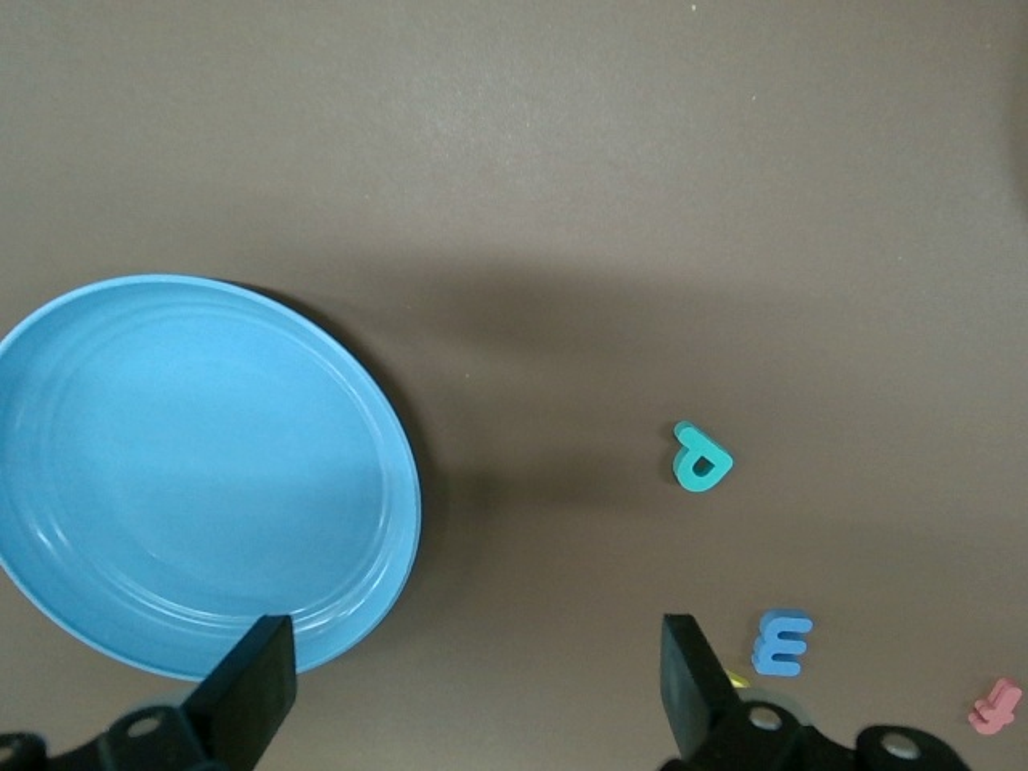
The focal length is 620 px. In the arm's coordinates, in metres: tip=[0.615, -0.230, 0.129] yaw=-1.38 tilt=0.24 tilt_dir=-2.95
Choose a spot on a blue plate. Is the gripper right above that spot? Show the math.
Blue plate: at (193, 466)
Spot straight below the gripper: (496, 433)
Gap right in the picture ~ -0.142 m
Gap up in the picture ~ -0.011 m
Picture right, in the arm's axes = (cos(yaw), sin(yaw)) = (cos(-1.38), sin(-1.38)) = (0.190, -0.982)
Picture up, in the arm's axes = (-sin(yaw), cos(yaw)) = (0.982, 0.190)
Move = gap right * picture right + gap up * picture up = -0.142 * (0.190, -0.982) + (-0.011) * (0.982, 0.190) = (-0.038, 0.137) m
New position = tip + move = (0.615, -0.230) + (-0.038, 0.137) = (0.577, -0.093) m
Length of the move = sqrt((-0.038)**2 + 0.137**2) = 0.142 m
Lined up (within 0.02 m)? 0.142 >= 0.02, so no
